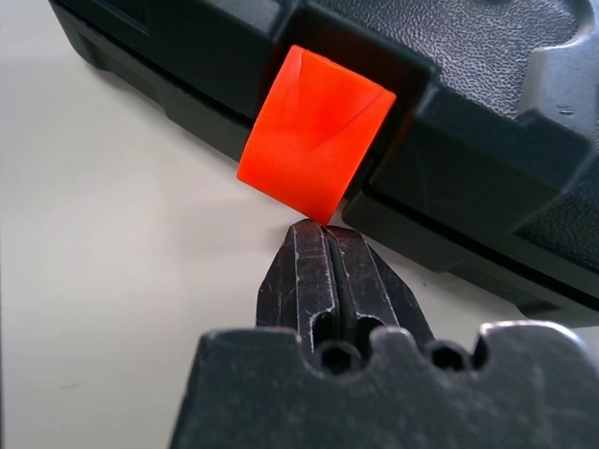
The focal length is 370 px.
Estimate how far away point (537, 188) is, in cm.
8.0
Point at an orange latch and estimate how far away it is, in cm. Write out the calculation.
Position in the image: (314, 130)
Edge pixels: (275, 198), (345, 68)
Apparent size = √((345 − 275)² + (198 − 68)²) = 148 px
Physical size ≈ 3.3 cm
Depth = focal length × physical size / apparent size = 370 × 3.3 / 148 = 8.2 cm
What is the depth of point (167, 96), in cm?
12.4
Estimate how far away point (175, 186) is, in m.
0.132
